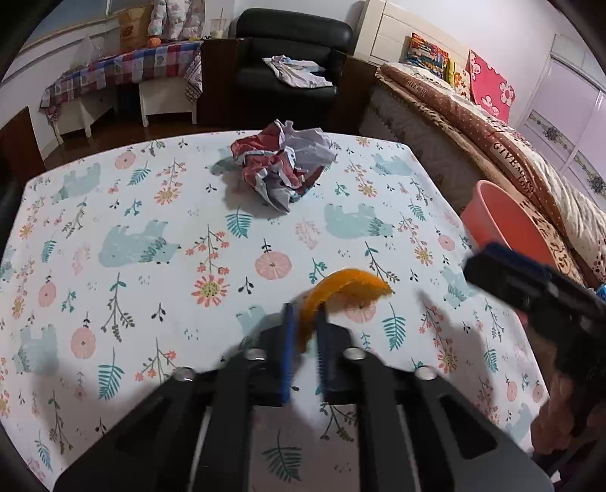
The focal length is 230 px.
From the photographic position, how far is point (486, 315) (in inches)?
6.30

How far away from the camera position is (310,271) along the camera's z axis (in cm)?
15.3

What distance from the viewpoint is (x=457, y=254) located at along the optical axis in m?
0.197

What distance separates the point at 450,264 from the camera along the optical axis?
0.614 ft

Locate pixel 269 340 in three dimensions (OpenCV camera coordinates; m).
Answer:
(-0.014, 0.038, 0.091)

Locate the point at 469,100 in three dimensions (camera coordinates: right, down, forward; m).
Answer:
(1.370, -1.237, 1.251)

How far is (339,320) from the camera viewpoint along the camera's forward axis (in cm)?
13.6

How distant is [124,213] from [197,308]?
10.5 centimetres

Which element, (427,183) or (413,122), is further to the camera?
(413,122)

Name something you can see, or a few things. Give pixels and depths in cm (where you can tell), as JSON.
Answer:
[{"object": "black armchair", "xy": [292, 57]}, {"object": "pink bin", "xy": [504, 223]}, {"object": "orange peel", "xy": [343, 290]}, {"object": "small checkered table", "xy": [121, 76]}, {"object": "floral tablecloth", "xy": [159, 242], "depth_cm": 13.8}, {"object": "bed", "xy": [492, 144]}]

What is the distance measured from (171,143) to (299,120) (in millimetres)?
1118

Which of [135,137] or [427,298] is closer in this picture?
[427,298]

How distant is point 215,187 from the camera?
17.8cm

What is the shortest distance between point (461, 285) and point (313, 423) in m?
0.168

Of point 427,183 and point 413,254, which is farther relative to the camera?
point 427,183

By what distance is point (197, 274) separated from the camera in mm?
133

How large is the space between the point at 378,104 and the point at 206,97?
35.51 inches

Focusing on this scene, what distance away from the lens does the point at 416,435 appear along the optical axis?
48 mm
